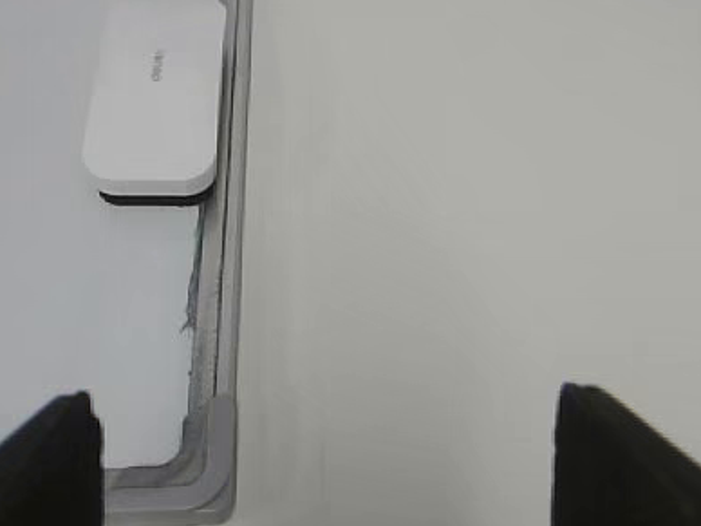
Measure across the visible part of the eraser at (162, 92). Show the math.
True size ≈ 6.4 cm
Edges: (92, 89), (222, 95)
Size in the image = √((222 − 92)² + (95 − 89)²) = 130 px
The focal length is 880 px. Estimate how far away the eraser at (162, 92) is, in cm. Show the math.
Depth = focal length × true size ÷ size in the image = 880 × 6.4 ÷ 130 = 43.3 cm
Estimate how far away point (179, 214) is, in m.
0.413
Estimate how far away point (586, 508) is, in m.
0.109
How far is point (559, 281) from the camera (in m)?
0.412
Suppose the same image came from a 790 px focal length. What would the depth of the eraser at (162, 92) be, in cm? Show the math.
Depth = focal length × true size ÷ size in the image = 790 × 6.4 ÷ 130 = 38.9 cm
